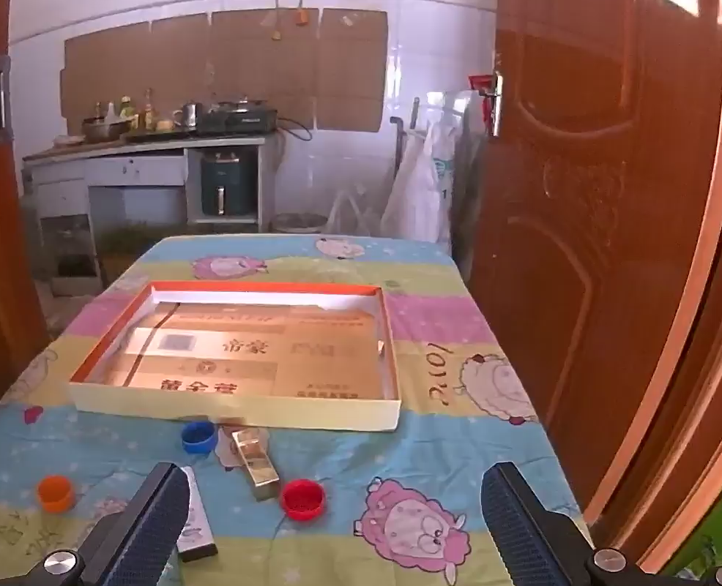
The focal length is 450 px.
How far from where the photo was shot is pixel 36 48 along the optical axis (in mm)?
1873

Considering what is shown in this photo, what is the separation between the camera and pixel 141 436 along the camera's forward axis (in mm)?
336

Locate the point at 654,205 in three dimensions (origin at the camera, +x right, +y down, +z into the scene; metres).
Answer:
(0.420, -0.138, 0.542)

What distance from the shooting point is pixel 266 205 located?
2.04 meters

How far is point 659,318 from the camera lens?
1.753ft

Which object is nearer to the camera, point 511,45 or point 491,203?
point 511,45

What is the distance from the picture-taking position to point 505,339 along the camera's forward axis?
1.10 m

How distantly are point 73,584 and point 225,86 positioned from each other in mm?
2429

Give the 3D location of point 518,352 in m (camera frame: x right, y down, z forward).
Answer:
(0.372, 0.133, 1.019)

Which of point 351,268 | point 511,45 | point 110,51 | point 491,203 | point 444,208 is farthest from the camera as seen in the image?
point 110,51

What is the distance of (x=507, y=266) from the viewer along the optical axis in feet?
3.59

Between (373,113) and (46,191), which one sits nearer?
(46,191)

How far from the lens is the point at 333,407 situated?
0.36 metres

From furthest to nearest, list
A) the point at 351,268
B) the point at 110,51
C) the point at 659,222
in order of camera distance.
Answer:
the point at 110,51 > the point at 351,268 > the point at 659,222

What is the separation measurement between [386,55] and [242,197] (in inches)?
41.14

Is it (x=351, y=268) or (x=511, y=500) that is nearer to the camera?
(x=511, y=500)

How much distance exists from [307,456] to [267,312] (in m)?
0.24

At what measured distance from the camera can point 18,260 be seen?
1.306 ft

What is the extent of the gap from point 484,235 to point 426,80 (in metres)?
1.31

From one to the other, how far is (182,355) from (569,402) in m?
0.68

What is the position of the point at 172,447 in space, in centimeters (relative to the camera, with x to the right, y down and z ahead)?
(-15.4, 12.3, 33.0)

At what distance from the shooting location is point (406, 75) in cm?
214.8

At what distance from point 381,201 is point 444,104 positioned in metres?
0.63
